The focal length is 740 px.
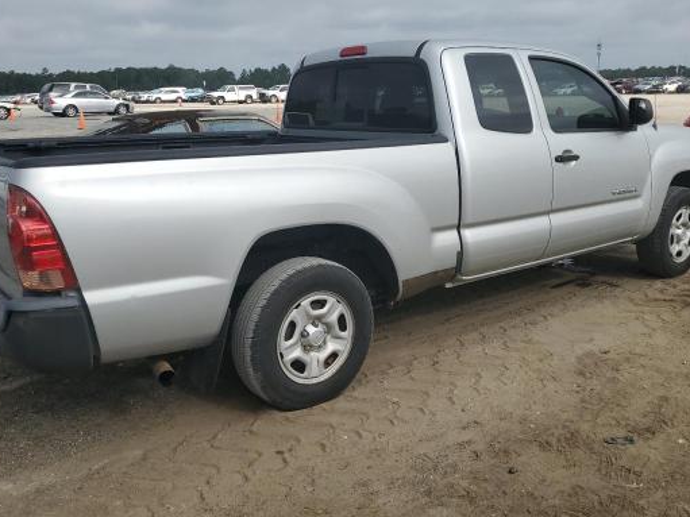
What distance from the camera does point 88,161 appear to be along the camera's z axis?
2971 millimetres

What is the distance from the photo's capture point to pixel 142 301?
123 inches

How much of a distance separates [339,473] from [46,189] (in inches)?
66.2

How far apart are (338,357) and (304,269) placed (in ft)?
1.79

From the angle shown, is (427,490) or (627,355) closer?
(427,490)

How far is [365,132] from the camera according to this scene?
4.84 m

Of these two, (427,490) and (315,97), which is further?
(315,97)

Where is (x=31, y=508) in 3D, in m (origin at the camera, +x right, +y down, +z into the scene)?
(-1.25, 1.00, 2.98)

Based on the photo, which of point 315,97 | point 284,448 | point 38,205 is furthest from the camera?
point 315,97

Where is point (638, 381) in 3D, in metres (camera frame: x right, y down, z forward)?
(1.61, 0.68, 4.08)

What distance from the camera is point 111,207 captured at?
9.79 feet

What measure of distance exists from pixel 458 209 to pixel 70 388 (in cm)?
239

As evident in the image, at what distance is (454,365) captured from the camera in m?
4.36

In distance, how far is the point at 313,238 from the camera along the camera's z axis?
384 cm

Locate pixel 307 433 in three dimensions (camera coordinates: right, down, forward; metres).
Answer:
(-0.18, 0.84, 3.55)

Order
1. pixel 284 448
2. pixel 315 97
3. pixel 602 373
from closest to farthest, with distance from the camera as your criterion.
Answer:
1. pixel 284 448
2. pixel 602 373
3. pixel 315 97

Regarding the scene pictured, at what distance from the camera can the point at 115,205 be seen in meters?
2.99

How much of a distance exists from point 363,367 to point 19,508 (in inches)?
78.6

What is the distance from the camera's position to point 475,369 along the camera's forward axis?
14.1 ft

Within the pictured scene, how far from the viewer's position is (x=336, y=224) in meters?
3.74

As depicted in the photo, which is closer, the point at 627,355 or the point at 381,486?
the point at 381,486

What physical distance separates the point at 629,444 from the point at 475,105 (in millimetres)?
2107

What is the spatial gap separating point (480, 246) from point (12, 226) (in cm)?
258
